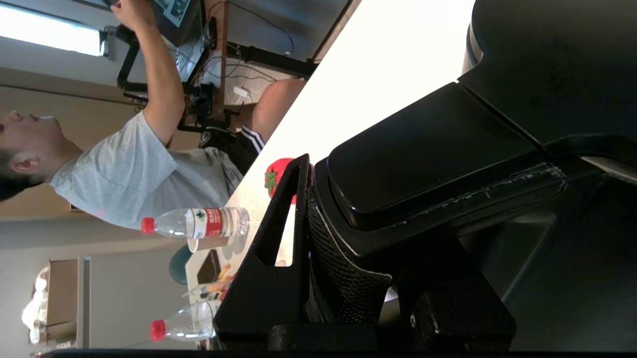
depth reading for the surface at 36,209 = 193 cm
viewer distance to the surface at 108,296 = 179 cm
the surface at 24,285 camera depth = 173 cm
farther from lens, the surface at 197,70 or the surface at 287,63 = The surface at 287,63
